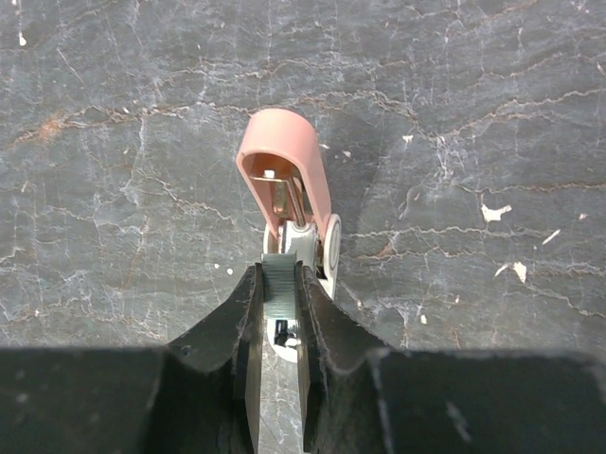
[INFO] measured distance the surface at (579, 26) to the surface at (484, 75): 4 centimetres.
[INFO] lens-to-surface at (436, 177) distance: 17 centimetres.
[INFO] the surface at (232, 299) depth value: 11 centimetres.
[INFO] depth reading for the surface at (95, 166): 21 centimetres.
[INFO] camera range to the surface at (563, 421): 3 centimetres.
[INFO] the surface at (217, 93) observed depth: 20 centimetres.
